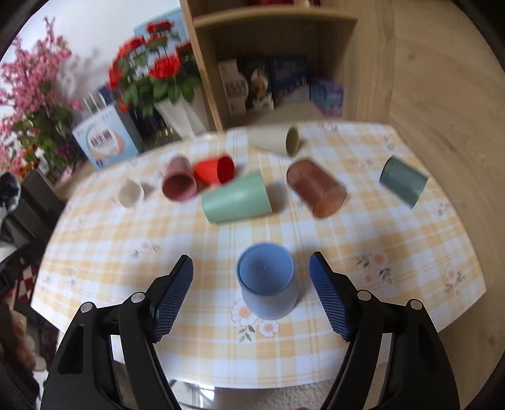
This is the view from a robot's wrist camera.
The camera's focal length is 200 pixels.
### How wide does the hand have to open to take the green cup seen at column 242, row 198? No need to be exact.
Around 6 cm.

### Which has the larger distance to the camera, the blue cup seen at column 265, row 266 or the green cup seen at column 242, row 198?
The green cup.

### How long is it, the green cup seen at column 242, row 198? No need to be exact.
Around 10 cm.

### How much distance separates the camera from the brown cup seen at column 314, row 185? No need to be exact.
Around 28 cm.

